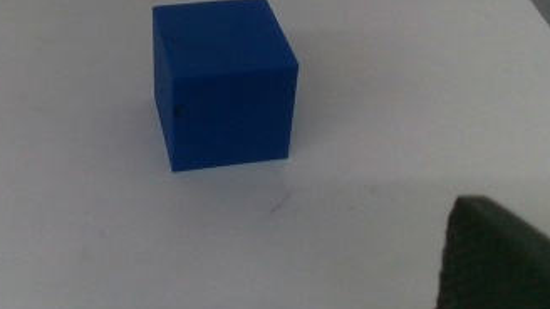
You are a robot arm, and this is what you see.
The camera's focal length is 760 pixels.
Input: Please say if the blue cube is on the left or right of the tool.
Output: right
Input: Distance the end effector must still advance to come level with the blue cube?
Output: 167 mm
